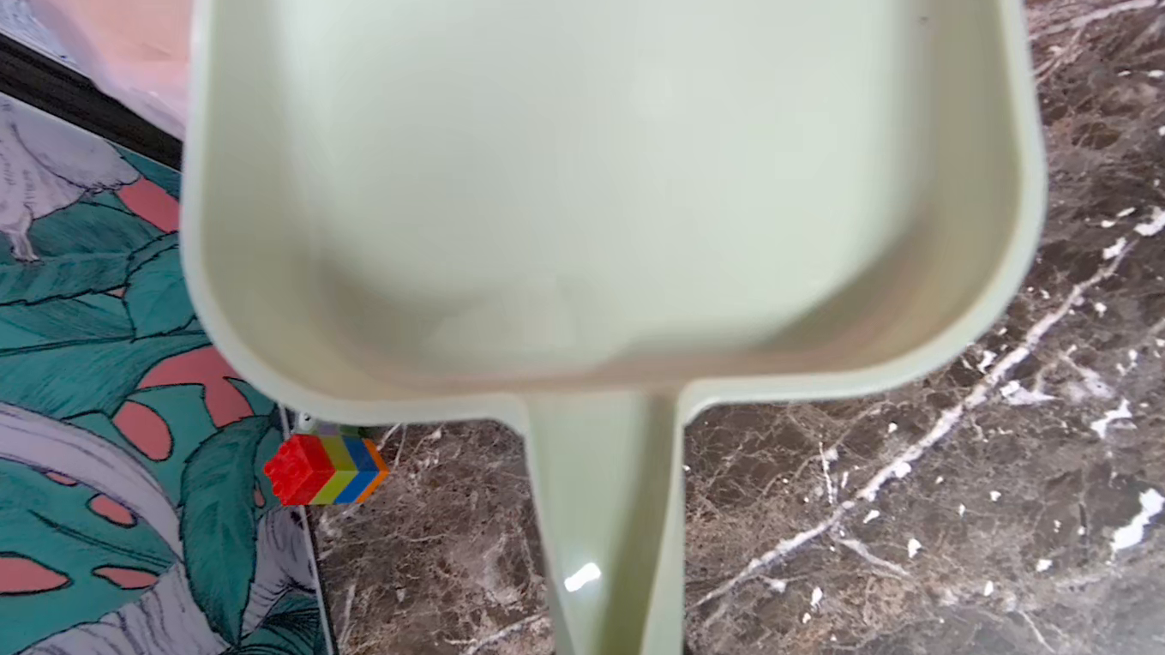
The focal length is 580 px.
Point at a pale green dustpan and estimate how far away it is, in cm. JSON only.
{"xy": [617, 152], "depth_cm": 10.5}
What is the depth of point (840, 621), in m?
0.301
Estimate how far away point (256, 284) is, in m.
0.090
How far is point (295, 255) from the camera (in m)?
0.100
